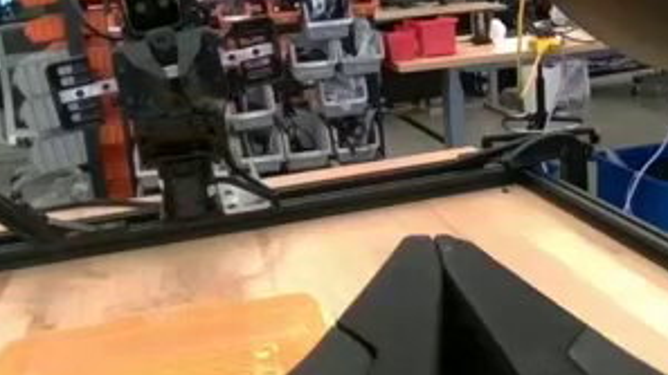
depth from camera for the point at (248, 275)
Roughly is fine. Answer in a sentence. The estimated depth of the point at (248, 275) from the camera is 66 cm.
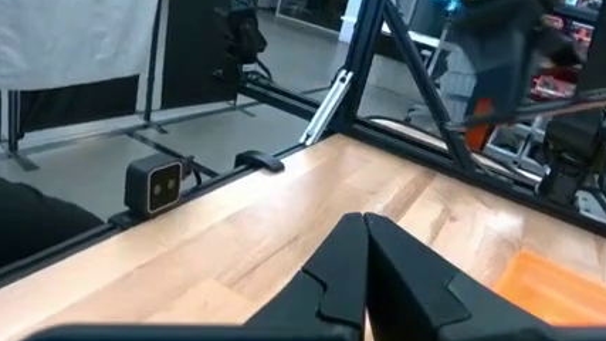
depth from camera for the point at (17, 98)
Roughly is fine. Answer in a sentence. The estimated depth of the point at (17, 98) from the camera is 201 cm.
